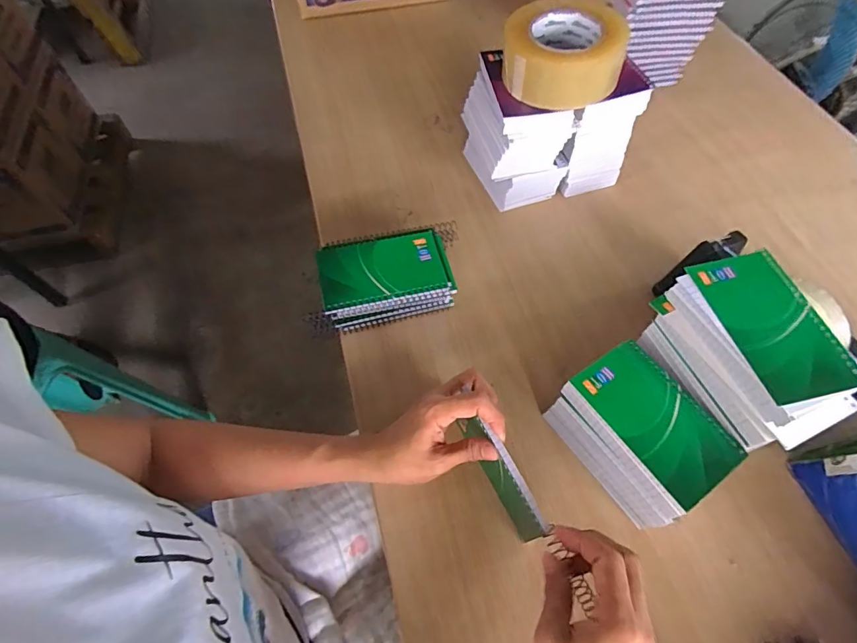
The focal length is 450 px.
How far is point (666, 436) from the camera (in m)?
0.372
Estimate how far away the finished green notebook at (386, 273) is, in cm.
48.0
